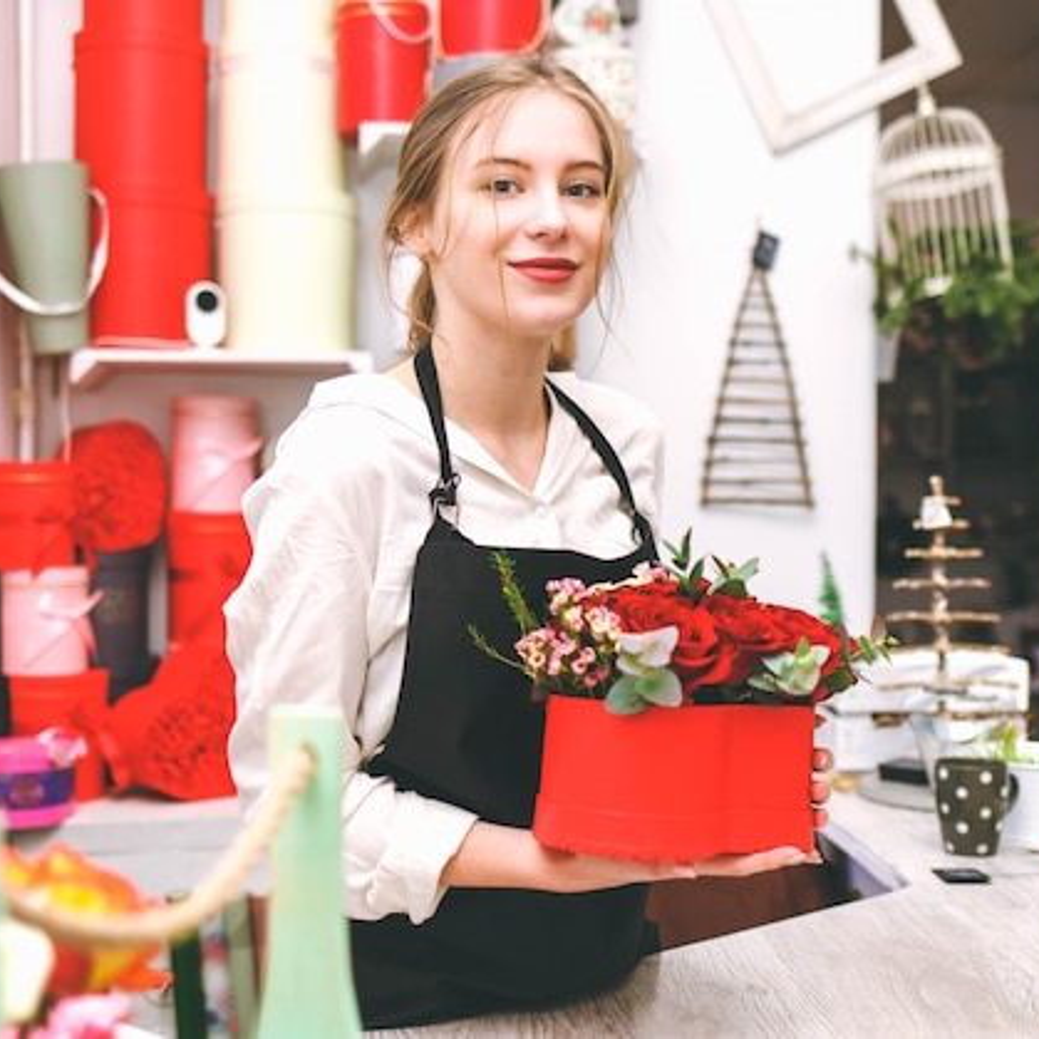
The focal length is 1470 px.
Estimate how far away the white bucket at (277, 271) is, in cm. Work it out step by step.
Endpoints: (288, 206), (288, 353)
Actual size ≈ 27.7 cm
Size in the image = 353 − 206 = 147 px
Distance = focal length × actual size / size in the image = 1470 × 27.7 / 147 = 277.0 cm
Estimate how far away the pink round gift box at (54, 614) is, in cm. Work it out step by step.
Endpoints: (48, 567), (48, 676)
Actual size ≈ 19.2 cm
Size in the image = 676 − 567 = 109 px
Distance = focal length × actual size / size in the image = 1470 × 19.2 / 109 = 258.9 cm
